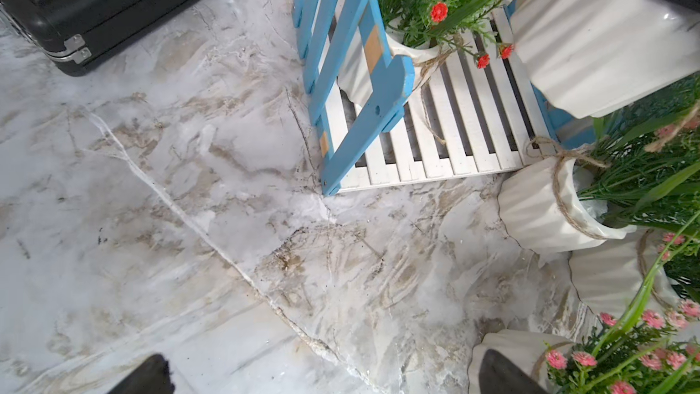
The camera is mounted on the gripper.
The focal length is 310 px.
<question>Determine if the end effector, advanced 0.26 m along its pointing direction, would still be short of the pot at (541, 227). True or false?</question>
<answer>False</answer>
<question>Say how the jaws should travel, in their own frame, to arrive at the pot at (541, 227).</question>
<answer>21.0 cm to the right, 7.4 cm down, 18.9 cm forward</answer>
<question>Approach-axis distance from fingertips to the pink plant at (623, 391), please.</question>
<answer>Approximately 3.6 cm</answer>
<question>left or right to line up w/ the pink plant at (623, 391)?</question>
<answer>Right</answer>
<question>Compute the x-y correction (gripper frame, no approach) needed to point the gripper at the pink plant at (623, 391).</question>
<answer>15.5 cm to the right, 7.0 cm down</answer>
